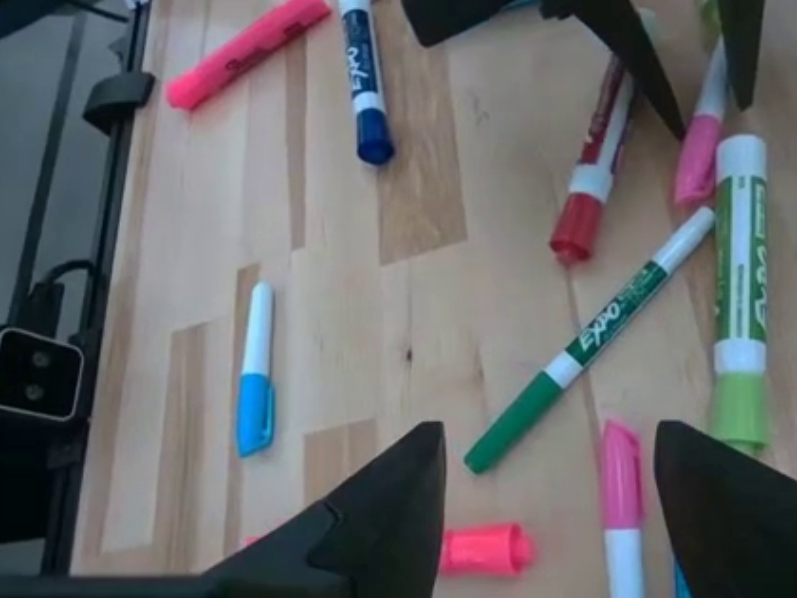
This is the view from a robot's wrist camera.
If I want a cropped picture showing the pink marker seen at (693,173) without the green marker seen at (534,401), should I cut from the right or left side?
left
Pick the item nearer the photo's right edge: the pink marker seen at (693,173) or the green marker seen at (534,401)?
the pink marker
